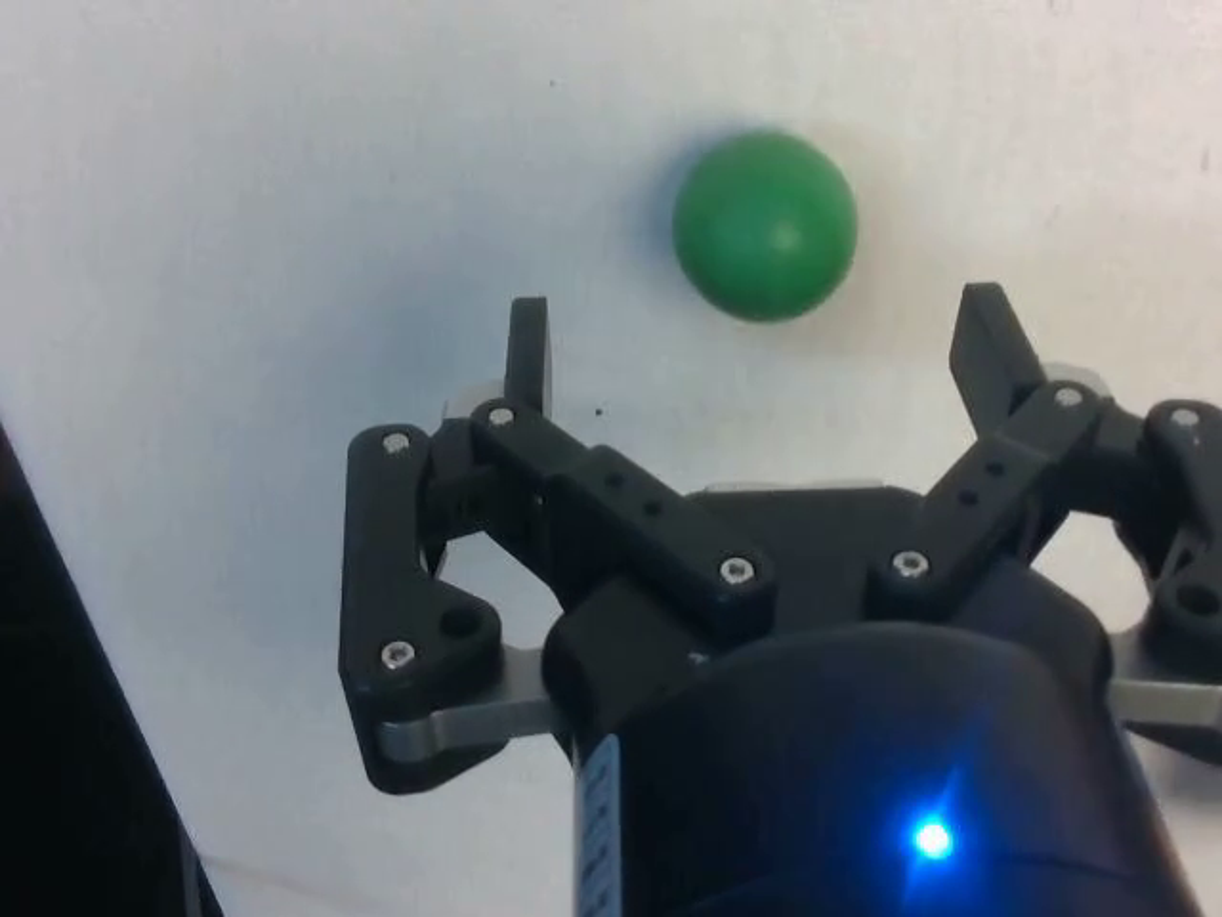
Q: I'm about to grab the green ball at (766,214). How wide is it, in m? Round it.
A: 0.04 meters
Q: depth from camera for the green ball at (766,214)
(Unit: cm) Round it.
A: 26 centimeters
